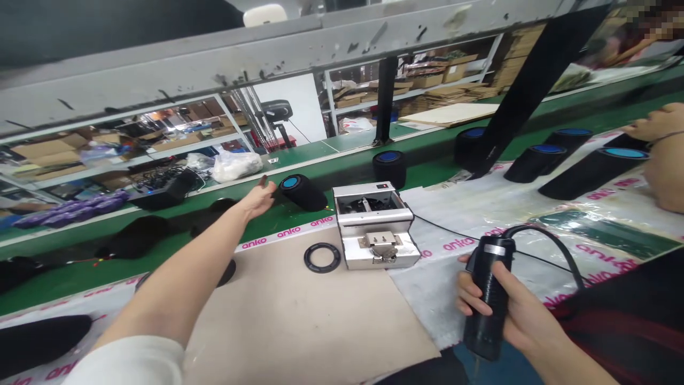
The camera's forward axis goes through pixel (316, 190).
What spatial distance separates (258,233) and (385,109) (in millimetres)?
798

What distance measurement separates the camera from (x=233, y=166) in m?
0.77

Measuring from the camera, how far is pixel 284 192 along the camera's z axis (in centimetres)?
43.5

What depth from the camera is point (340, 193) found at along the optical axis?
0.35m

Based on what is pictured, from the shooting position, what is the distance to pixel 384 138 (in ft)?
2.58

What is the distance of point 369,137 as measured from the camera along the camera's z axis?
3.057 ft

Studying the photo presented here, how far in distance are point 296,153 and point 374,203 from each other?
93.7cm

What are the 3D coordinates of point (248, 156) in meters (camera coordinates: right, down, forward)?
(-0.327, -0.219, 0.804)

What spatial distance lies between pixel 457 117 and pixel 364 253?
1074mm

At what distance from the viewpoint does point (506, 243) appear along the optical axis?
251 mm

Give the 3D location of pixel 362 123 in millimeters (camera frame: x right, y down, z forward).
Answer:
(548, -1040, 1969)

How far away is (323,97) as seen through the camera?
72.73 inches

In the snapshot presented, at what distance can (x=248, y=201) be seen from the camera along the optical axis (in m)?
0.38

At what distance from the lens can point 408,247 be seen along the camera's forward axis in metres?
0.29

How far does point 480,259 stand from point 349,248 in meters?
0.20

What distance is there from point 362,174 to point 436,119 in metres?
0.73

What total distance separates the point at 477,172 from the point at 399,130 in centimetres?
62.5

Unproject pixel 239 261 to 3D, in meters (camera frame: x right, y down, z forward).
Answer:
(-0.184, 0.228, 0.402)
